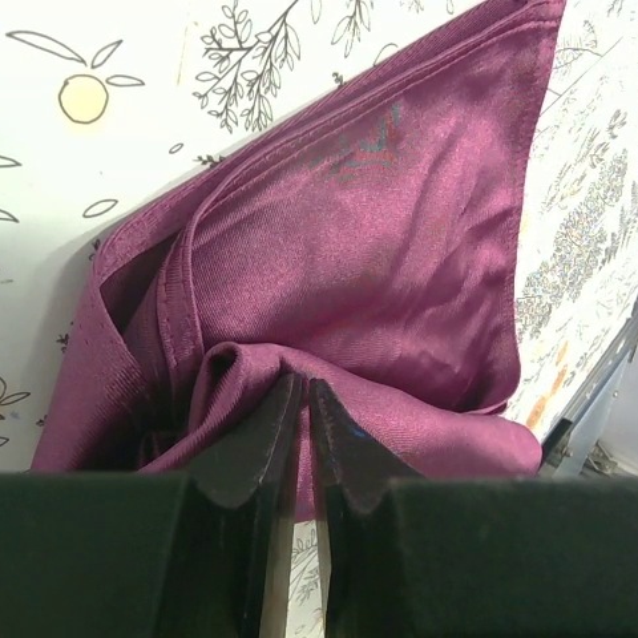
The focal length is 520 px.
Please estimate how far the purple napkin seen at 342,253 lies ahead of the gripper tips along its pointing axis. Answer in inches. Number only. 1.3
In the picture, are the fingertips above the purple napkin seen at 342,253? nope
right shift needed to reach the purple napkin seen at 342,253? yep
